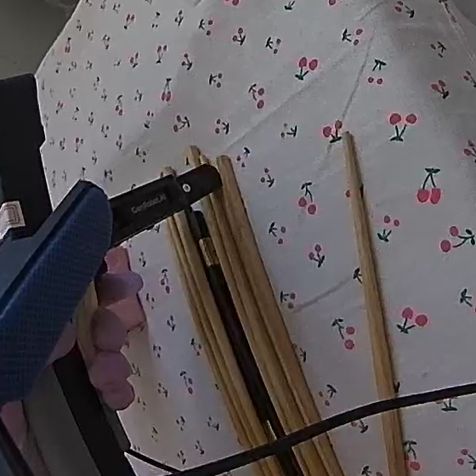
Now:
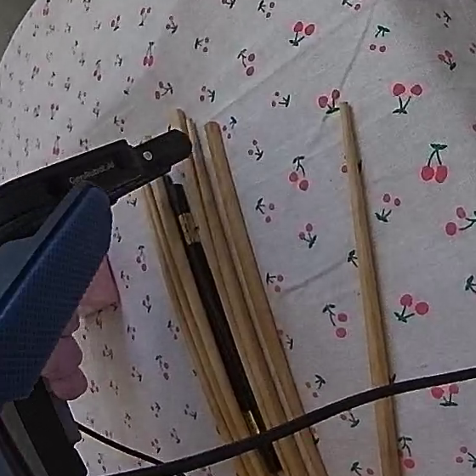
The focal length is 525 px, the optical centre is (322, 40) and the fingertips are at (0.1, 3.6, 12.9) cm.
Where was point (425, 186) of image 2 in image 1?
[421, 207]
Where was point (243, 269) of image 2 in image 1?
[258, 289]
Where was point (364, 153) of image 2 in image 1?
[365, 179]
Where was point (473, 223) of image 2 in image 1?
[466, 240]
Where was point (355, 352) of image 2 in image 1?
[362, 362]
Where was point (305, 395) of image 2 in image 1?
[319, 404]
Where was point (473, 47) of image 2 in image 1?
[467, 74]
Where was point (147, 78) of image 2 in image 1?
[165, 112]
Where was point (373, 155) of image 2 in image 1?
[374, 180]
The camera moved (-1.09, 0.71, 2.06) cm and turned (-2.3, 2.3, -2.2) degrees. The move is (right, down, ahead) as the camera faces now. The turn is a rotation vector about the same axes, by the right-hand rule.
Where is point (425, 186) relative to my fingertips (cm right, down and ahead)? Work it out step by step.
In image 1: (421, 207)
Lens distortion: small
Without the rotation = (421, 207) rotated by (2.3, -2.3, 2.2) degrees = (392, 186)
Shift in x = 392 − 425 = -33 px
Pixels from centre = 392 − 322 = 70 px
Depth = (focal length × move right − pixels from centre × move ahead) / shift = (525 × (-1.09) − 70 × 2.06) / (-33) = (-572.25 − 144.2) / (-33) = -716.45 / (-33) = 21.7 cm
Right of the camera ≈ 4.4 cm
Down from the camera ≈ 6.3 cm
Offset = (right, down, depth) − fingertips = (4.4, 6.3, 21.7) − (0.1, 3.6, 12.9) = (4.3, 2.7, 8.8) cm
Between the fingers? no
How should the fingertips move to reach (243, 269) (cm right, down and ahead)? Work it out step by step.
In image 1: (258, 289)
Lens distortion: too large to triangulate
Depth by eye ≈ 26.7 cm
Right of the camera ≈ -4.4 cm
Down from the camera ≈ 12.6 cm
Offset = (right, down, depth) − fingertips = (-4.4, 12.6, 26.7) − (0.1, 3.6, 12.9) = (-4.5, 9.0, 13.8) cm
Between the fingers? no
